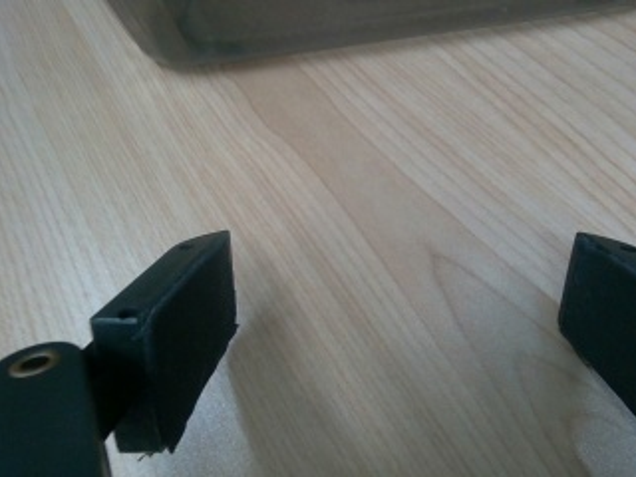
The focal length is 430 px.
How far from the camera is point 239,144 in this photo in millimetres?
137

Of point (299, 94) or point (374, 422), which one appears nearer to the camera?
point (374, 422)

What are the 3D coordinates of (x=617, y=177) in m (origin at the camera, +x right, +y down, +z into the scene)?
(0.084, -0.017, 0.113)

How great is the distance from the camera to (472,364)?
0.095 meters

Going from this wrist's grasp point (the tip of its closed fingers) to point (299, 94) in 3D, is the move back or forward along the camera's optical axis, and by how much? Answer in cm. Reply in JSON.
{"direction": "forward", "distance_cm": 3.4}

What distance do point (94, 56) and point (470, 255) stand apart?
154 millimetres

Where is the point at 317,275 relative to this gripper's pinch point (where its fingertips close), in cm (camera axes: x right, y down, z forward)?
(-1.9, 0.3, 0.0)

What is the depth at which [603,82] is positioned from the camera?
13.1 centimetres

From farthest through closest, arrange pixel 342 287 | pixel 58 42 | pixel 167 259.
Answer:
1. pixel 58 42
2. pixel 342 287
3. pixel 167 259

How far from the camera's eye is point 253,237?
4.72 inches

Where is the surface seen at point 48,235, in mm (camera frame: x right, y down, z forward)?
(-76, -1, 130)

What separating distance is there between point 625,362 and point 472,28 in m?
0.128

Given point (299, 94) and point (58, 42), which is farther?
point (58, 42)

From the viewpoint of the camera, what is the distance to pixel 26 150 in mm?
148

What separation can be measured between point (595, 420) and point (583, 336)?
19 millimetres

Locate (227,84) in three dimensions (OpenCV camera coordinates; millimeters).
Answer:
(-31, -53, 151)

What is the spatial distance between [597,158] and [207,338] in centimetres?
11.4

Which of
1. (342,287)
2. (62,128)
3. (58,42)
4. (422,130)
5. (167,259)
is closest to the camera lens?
(167,259)

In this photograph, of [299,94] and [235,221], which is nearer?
[235,221]

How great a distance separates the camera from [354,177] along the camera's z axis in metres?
0.125

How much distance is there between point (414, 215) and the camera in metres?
0.116

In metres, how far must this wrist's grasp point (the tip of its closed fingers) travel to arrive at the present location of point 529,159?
0.052

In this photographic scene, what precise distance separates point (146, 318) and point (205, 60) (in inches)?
4.71

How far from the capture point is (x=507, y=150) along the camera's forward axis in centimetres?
12.3

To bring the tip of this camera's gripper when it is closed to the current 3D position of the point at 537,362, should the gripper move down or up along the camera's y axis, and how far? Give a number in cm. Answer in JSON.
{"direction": "down", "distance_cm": 2.2}

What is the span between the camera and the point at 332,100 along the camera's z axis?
142mm
